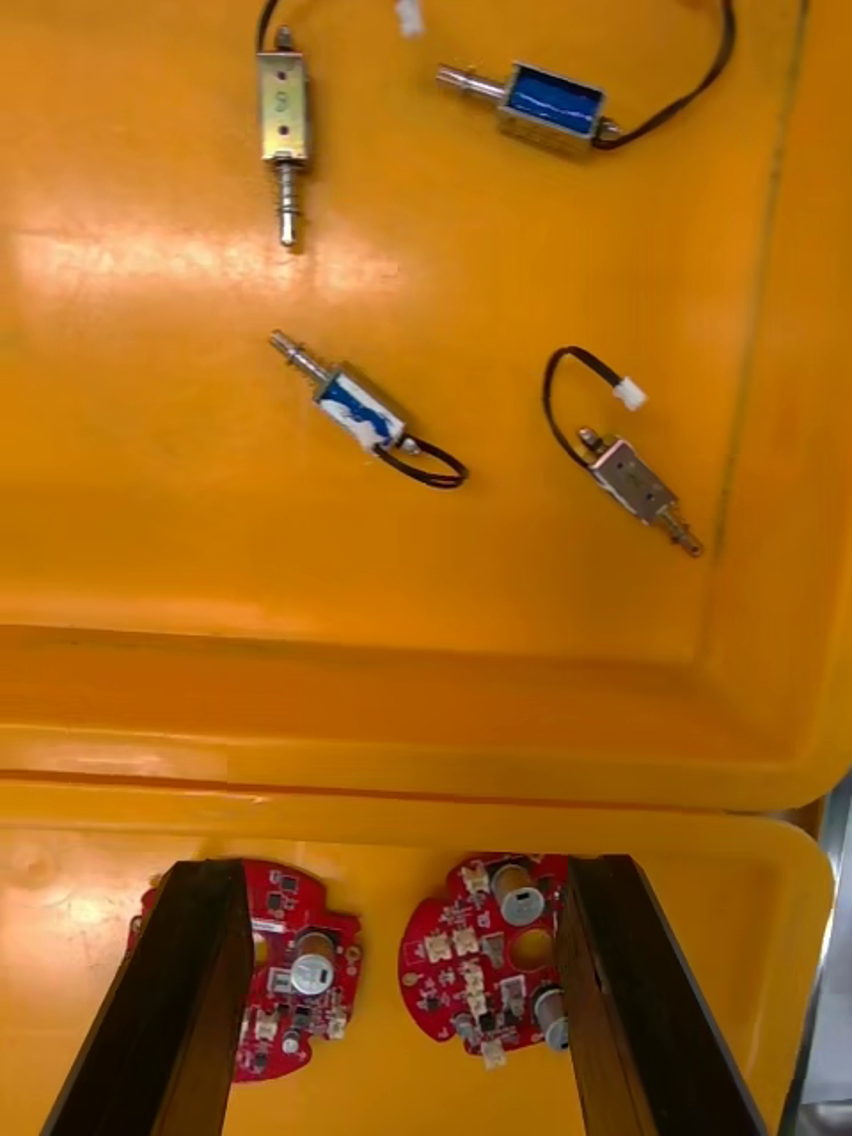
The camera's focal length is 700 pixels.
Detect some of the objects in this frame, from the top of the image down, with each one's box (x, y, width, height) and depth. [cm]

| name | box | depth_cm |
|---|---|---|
| yellow plastic tray | [0, 0, 852, 809] | 24.7 |
| small metal solenoid | [257, 27, 54, 221] | 20.6 |
| small metal solenoid | [437, 62, 182, 96] | 21.0 |
| small metal solenoid | [270, 330, 199, 160] | 22.8 |
| small metal solenoid | [541, 346, 162, 211] | 23.1 |
| yellow plastic tray | [0, 783, 832, 353] | 22.2 |
| red circuit board | [398, 854, 170, 213] | 27.2 |
| red circuit board | [128, 859, 234, 224] | 27.5 |

